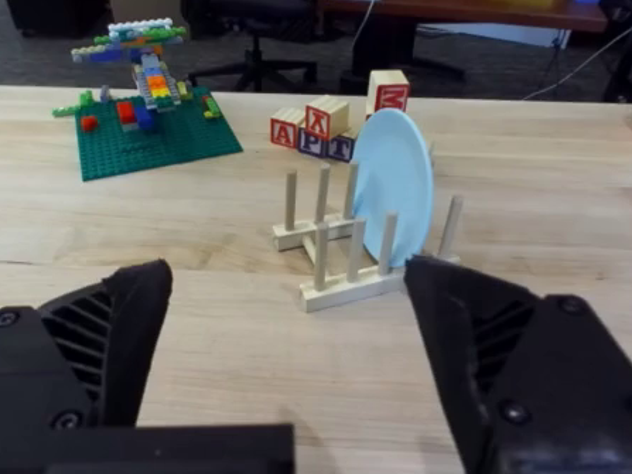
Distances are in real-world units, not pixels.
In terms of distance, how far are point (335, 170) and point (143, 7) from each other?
2.941 metres

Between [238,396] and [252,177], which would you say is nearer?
[238,396]

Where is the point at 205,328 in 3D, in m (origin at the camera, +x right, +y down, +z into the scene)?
(-0.077, 0.064, 0.359)

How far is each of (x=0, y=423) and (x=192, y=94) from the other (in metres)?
0.554

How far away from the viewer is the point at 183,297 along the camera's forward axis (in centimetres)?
37.9

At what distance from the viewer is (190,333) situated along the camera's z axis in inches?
14.01

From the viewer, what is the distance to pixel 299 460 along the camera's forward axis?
0.292 m

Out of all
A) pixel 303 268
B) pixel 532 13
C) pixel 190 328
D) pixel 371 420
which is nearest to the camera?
pixel 371 420

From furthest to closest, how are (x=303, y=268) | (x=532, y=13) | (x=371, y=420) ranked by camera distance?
(x=532, y=13) > (x=303, y=268) > (x=371, y=420)

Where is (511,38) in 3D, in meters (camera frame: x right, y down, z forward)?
(1.164, -1.190, 3.161)

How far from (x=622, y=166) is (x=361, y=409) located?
1.314 feet

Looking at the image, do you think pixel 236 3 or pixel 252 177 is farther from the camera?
pixel 236 3

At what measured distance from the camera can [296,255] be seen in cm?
42.0

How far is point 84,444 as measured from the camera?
9.4 cm

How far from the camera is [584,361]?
122mm

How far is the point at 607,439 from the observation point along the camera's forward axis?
10.3 cm

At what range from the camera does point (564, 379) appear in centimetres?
11.7

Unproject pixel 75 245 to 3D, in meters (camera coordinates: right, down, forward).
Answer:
(-0.199, 0.007, 0.417)

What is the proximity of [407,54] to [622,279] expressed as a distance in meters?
2.557

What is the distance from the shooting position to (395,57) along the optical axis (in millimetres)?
2767

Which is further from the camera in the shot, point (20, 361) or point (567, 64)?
point (567, 64)

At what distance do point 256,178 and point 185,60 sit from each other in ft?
8.526

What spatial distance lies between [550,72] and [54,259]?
297.7 centimetres
